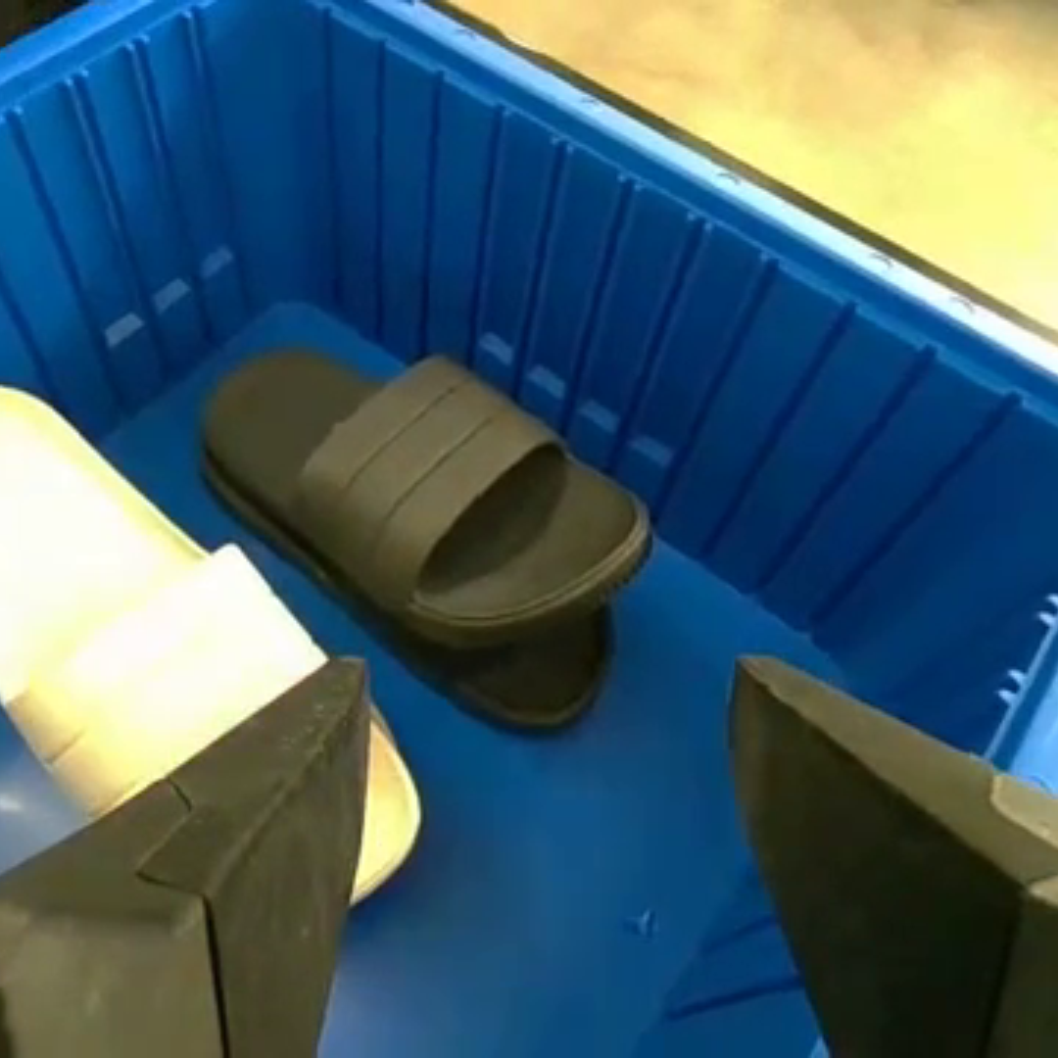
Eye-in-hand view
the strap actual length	91 millimeters.
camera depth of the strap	361 millimeters.
